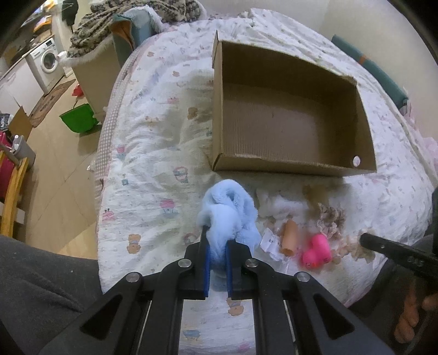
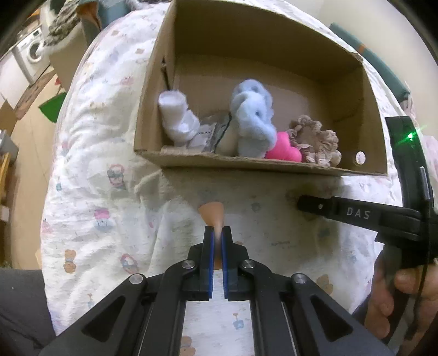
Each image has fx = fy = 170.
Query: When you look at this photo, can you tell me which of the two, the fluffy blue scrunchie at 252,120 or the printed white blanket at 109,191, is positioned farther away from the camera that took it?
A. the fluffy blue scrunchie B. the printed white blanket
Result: B
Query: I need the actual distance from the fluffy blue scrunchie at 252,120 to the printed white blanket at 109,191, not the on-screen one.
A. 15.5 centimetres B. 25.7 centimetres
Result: A
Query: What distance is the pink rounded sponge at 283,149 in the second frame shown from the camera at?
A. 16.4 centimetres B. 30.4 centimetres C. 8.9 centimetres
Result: A
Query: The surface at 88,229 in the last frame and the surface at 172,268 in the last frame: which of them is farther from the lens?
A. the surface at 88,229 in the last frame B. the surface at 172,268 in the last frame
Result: A
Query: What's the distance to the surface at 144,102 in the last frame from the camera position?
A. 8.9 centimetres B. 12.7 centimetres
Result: A
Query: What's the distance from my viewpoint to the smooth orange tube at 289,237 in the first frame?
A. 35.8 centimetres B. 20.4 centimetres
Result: B
